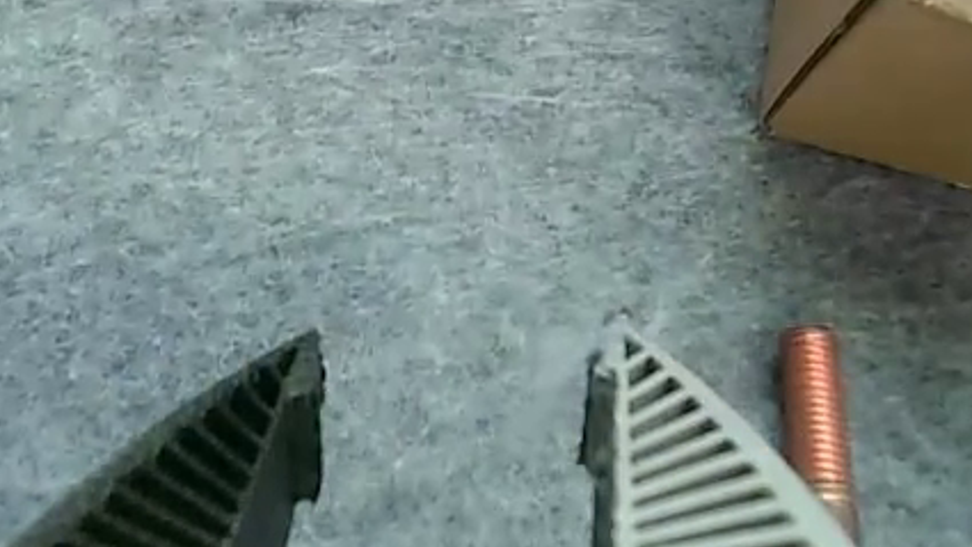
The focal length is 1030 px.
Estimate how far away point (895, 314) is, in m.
0.18
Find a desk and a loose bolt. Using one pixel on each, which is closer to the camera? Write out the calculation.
Desk: pixel (113, 3), depth ≈ 20.3 cm
Loose bolt: pixel (817, 417), depth ≈ 16.8 cm
Depths: 16.8 < 20.3
Answer: loose bolt
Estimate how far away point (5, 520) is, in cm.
16.2
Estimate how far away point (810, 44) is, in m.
0.18
